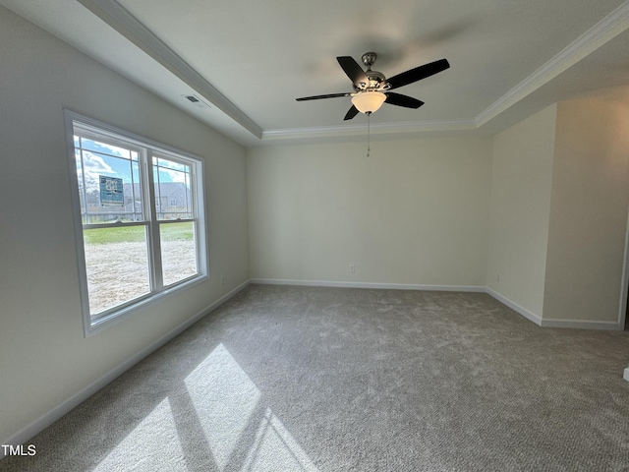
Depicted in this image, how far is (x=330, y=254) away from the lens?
15.3ft

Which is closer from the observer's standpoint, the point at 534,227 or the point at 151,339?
the point at 151,339

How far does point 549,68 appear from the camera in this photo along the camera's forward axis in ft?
7.57

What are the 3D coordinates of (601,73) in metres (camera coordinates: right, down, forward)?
(2.60, -1.47, 2.23)

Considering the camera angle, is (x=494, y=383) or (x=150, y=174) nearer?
(x=494, y=383)

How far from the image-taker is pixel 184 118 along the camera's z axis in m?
3.00

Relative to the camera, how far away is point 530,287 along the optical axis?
128 inches

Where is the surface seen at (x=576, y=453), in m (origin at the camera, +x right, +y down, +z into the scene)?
(1.50, 1.25, 1.42)

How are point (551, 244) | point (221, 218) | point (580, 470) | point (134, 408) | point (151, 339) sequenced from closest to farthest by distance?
1. point (580, 470)
2. point (134, 408)
3. point (151, 339)
4. point (551, 244)
5. point (221, 218)

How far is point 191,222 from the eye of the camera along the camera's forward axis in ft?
11.0

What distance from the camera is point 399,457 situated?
4.62 ft

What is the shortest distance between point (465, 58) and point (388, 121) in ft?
4.99

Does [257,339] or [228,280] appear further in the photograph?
[228,280]

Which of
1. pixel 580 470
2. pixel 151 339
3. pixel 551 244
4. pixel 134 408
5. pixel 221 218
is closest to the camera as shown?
pixel 580 470

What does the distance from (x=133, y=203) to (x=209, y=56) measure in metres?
1.56

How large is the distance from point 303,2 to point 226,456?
2846mm

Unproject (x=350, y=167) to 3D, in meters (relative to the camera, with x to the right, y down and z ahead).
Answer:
(0.65, -1.24, 4.47)

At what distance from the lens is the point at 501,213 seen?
389 cm

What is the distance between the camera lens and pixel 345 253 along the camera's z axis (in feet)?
15.2

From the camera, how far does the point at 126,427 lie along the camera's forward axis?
162 centimetres

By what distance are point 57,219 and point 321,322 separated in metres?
2.69

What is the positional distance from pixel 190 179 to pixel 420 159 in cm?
367

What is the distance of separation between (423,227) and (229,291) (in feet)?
11.6
